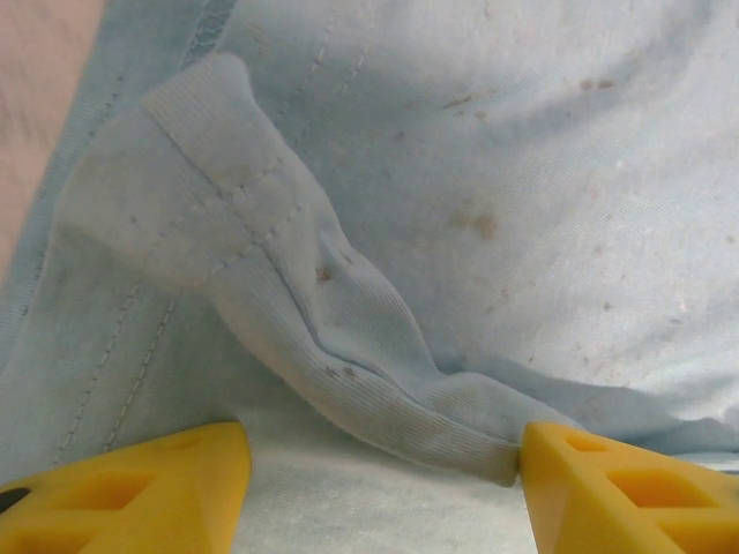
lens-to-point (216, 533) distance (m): 0.080
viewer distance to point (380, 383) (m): 0.085
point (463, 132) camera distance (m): 0.093
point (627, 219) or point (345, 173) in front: point (345, 173)
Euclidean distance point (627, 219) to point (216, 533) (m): 0.111
